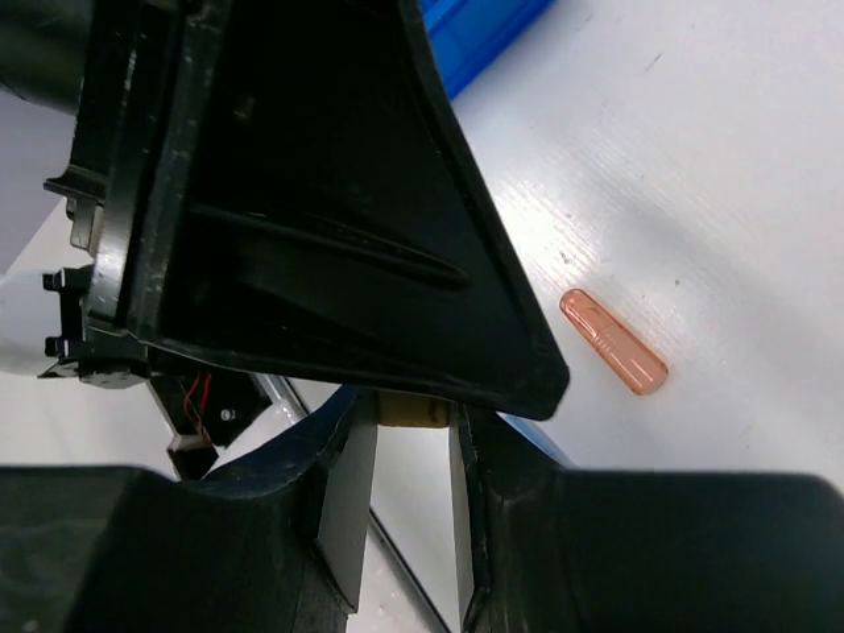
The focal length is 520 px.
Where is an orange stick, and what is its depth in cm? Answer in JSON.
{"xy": [612, 343], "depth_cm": 34.0}
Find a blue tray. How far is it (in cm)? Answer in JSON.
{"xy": [475, 34], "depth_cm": 38.5}
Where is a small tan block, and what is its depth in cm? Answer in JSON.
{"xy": [413, 410], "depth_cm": 13.5}
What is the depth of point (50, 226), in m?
0.624
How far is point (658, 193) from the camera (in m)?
0.353
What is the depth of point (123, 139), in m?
0.074
